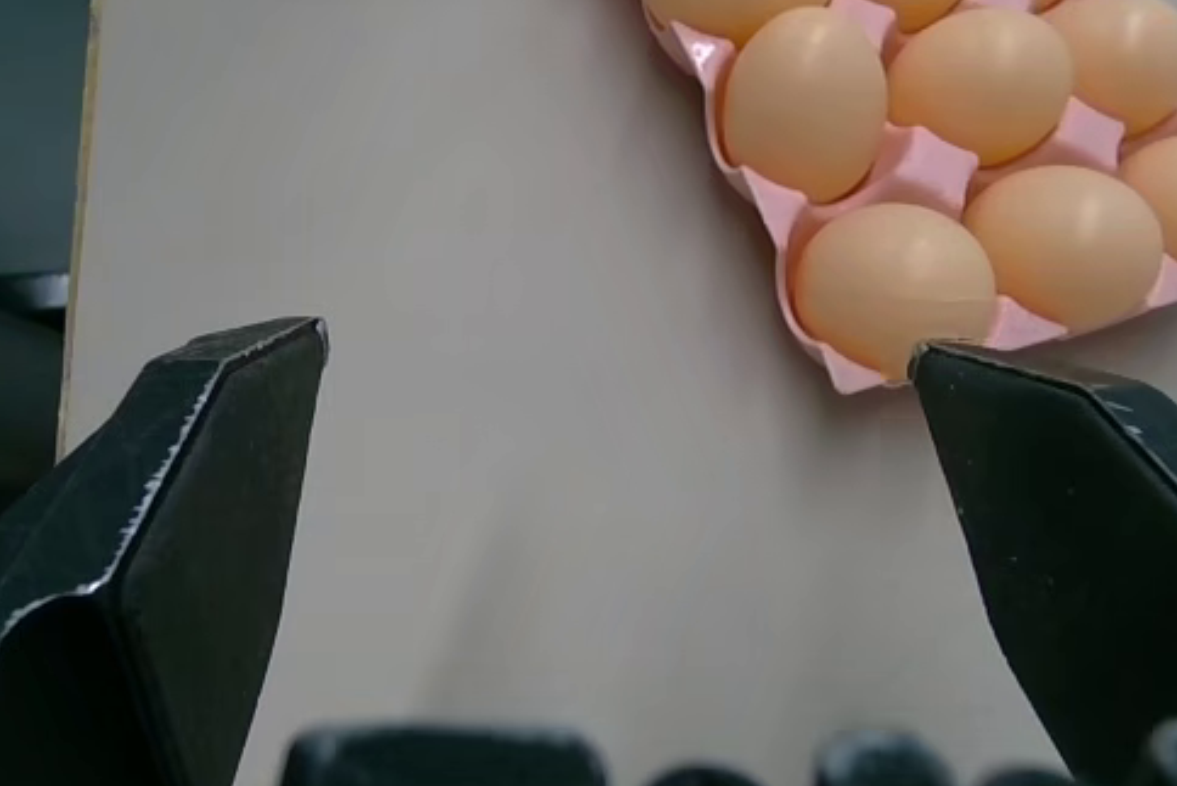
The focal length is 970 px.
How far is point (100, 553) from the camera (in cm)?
5.7
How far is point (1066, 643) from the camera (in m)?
0.078
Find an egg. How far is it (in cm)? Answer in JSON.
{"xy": [891, 278], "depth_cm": 20.2}
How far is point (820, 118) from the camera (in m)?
0.219
